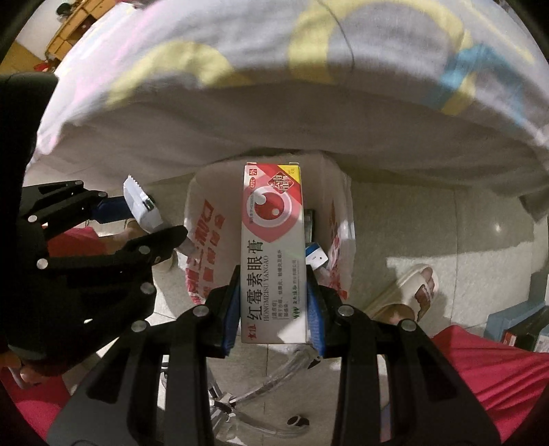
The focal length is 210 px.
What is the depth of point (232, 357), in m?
0.466
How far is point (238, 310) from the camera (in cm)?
9.3
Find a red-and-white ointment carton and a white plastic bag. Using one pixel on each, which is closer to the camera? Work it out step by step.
Red-and-white ointment carton: pixel (273, 288), depth ≈ 9.9 cm
White plastic bag: pixel (214, 196), depth ≈ 34.2 cm
Compare the depths: 9.9 < 34.2
Answer: red-and-white ointment carton
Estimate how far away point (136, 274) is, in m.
0.089
